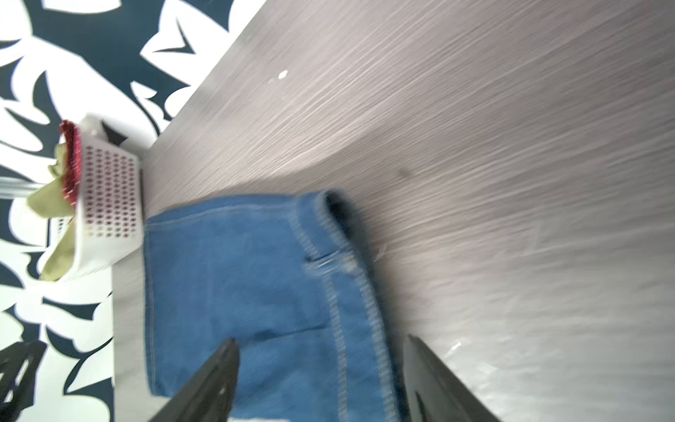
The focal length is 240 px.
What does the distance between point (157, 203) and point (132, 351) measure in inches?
12.46

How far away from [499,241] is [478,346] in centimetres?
6.1

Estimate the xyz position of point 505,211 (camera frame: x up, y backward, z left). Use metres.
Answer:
(0.001, -0.139, -0.107)

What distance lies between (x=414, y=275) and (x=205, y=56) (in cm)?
42.6

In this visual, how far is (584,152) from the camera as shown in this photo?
0.397 ft

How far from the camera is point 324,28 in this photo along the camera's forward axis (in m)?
0.232

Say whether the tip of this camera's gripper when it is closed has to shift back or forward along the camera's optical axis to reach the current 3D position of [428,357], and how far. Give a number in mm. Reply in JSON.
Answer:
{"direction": "back", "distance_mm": 18}

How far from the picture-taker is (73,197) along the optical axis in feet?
1.265

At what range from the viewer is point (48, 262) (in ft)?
1.811

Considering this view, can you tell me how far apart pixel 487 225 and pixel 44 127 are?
718 mm

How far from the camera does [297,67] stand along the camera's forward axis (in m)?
0.251

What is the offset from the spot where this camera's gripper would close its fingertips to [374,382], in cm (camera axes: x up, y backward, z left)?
(-6.1, -7.1, -3.7)

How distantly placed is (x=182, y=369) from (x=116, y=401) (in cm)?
42.7

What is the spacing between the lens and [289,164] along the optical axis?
0.818 ft

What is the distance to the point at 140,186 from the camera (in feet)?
1.701

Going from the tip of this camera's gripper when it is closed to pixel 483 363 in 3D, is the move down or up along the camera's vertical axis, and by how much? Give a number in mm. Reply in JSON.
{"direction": "down", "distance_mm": 34}

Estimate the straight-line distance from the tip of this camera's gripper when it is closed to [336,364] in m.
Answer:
0.107

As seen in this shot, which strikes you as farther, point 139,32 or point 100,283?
point 100,283

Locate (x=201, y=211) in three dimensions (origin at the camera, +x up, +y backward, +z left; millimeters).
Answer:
(2, -332, 170)

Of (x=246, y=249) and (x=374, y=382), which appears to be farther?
(x=246, y=249)

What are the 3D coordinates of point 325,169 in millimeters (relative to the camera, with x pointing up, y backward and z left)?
(38, -221, -2)

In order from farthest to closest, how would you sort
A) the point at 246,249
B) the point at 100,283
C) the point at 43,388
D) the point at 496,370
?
the point at 100,283
the point at 43,388
the point at 246,249
the point at 496,370

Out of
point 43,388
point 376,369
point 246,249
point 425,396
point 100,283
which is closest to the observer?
point 425,396

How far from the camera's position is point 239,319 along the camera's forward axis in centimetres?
26.2

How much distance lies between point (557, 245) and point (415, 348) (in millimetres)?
106

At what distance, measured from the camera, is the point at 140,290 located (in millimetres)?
499

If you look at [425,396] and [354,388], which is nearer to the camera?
[425,396]
